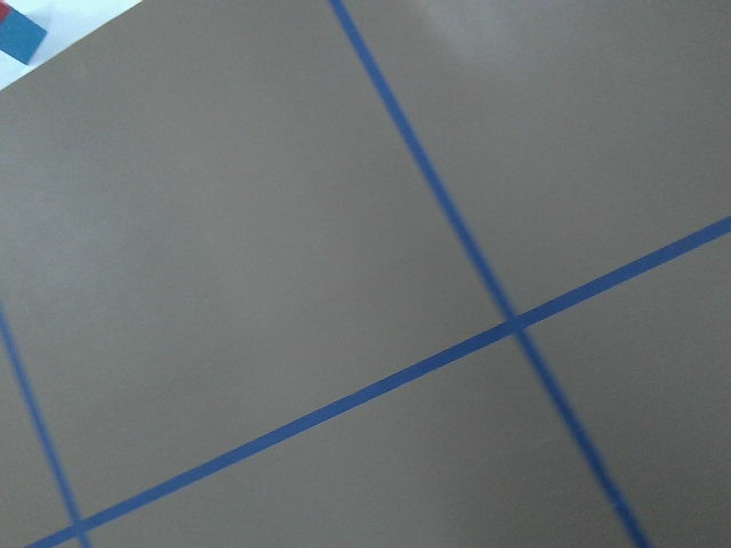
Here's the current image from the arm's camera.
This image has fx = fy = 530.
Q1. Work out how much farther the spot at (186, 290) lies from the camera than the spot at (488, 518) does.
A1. Roughly 5.9 cm farther from the camera.

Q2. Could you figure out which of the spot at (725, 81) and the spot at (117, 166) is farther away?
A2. the spot at (117, 166)

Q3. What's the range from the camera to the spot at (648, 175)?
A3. It's about 37.7 cm away.

